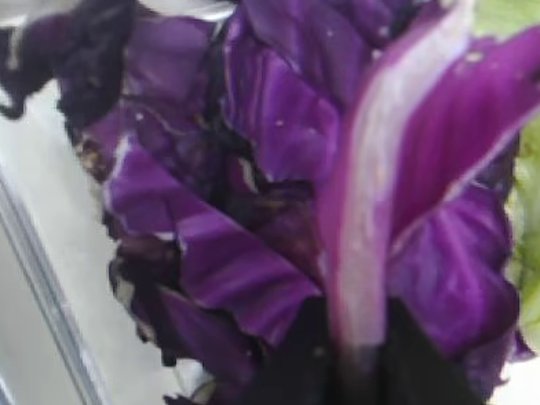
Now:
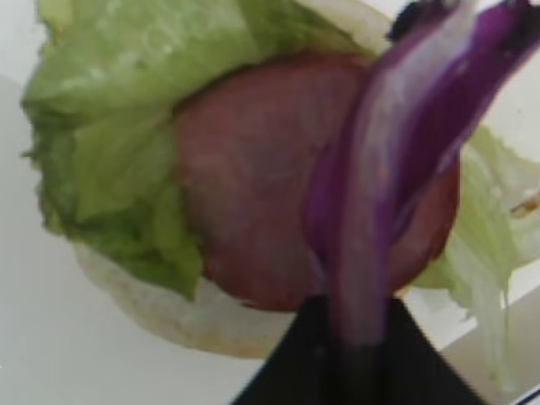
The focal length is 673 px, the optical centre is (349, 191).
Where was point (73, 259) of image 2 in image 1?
out of view
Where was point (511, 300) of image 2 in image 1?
out of view
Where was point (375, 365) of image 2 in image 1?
on the gripper
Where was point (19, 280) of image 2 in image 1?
out of view
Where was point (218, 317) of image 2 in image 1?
out of view
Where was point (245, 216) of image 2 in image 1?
out of view
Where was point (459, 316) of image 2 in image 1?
out of view
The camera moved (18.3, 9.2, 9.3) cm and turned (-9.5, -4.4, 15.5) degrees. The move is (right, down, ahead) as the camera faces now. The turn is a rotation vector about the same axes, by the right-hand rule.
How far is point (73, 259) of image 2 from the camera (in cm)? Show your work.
In image 1: out of view, so can't triangulate
Estimated depth ≈ 16.6 cm
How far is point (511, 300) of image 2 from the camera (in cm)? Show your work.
In image 1: out of view, so can't triangulate
Estimated depth ≈ 20.1 cm
